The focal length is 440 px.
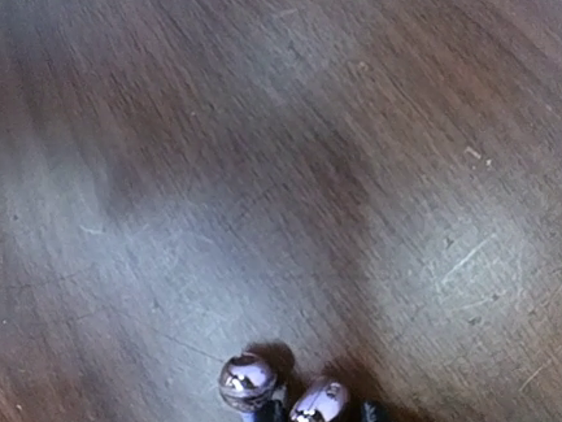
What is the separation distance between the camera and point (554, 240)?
0.090 meters

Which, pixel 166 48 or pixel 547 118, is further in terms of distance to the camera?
pixel 166 48

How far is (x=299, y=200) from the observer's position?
0.103m

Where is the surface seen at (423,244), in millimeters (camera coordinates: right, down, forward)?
(32, 8, 96)

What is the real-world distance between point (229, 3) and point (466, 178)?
0.078 metres

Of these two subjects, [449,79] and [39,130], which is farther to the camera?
[39,130]

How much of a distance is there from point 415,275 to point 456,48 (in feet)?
0.185

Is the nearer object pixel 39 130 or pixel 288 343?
pixel 288 343

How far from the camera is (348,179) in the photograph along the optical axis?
101mm

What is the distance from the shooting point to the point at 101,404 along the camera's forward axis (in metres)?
0.111

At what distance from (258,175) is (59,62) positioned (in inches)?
3.05

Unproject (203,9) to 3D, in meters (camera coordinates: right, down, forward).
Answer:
(-0.022, -0.055, 0.113)

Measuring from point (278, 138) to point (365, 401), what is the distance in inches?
2.57

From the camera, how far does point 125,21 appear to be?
0.387 ft

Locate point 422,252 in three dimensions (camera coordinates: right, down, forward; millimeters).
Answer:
(32, 10, 96)

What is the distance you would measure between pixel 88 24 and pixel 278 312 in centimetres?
10.3

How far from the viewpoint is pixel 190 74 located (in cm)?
11.2

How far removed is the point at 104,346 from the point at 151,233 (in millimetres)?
35

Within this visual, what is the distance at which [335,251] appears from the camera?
0.330ft

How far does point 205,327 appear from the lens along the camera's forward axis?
0.106 metres

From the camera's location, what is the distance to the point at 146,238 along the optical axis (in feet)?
0.364
